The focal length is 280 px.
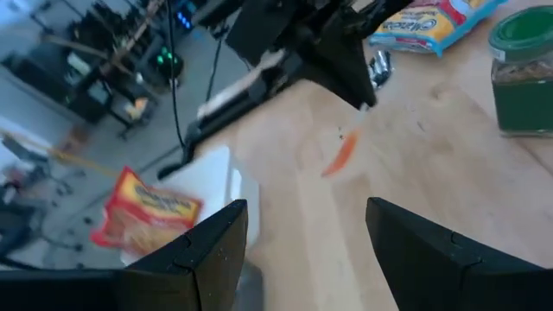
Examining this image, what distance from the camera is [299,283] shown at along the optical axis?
1.007 feet

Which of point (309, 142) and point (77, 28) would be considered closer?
point (309, 142)

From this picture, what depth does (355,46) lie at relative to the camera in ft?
0.792

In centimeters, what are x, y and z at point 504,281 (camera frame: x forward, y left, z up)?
(4.8, -3.9, -2.1)

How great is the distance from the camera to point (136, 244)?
1.271 ft

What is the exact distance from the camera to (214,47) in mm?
4257

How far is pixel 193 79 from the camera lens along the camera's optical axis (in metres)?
3.996

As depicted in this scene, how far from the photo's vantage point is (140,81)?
4.283 meters

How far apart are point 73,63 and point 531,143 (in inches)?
188.31

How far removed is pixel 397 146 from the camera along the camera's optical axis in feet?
1.100

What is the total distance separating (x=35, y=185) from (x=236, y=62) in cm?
329.7

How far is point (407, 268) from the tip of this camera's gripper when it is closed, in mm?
42

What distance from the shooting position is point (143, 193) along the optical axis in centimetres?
42.1

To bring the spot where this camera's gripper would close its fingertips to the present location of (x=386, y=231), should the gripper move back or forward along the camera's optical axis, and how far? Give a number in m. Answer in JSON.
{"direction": "back", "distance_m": 0.020}

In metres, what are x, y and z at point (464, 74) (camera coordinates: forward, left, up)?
(0.338, -0.227, 0.102)

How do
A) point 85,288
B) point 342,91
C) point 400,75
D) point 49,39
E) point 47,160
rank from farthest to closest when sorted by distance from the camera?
point 47,160
point 49,39
point 400,75
point 342,91
point 85,288

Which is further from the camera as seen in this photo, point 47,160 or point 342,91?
point 47,160

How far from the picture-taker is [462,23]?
349mm

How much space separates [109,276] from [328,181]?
34.3 centimetres

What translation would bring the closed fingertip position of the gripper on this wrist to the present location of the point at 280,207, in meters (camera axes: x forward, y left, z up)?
(0.281, 0.008, -0.050)

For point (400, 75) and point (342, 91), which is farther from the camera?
point (400, 75)

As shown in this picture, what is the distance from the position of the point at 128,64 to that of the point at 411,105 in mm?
4713

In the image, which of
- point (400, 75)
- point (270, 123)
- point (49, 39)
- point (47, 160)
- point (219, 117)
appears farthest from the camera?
point (47, 160)

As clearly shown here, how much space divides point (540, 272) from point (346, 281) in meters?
0.260

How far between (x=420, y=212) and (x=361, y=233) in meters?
0.063

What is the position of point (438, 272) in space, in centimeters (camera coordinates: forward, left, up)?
(6.5, -3.7, -2.7)

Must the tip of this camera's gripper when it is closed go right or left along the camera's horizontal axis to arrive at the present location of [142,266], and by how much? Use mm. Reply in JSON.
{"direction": "left", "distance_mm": 39}
